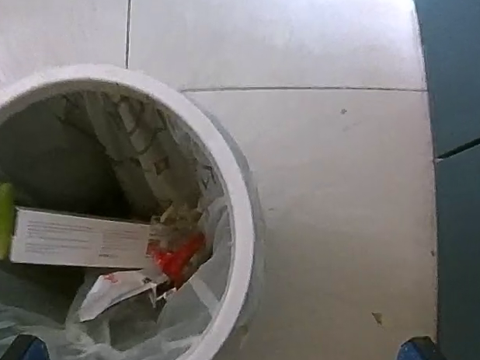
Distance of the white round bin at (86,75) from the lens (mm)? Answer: 314 millimetres
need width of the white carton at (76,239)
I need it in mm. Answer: 46 millimetres
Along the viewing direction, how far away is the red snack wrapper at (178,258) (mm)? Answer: 432 millimetres
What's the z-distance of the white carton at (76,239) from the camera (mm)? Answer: 407 millimetres
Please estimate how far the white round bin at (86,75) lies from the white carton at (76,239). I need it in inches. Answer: 6.1 inches
